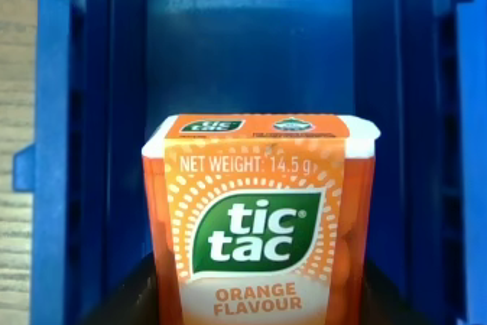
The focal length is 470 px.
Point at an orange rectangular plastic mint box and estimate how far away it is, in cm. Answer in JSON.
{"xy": [257, 179], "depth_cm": 7.4}
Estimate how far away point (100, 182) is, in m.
0.119
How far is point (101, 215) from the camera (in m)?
0.121
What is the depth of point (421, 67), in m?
0.125
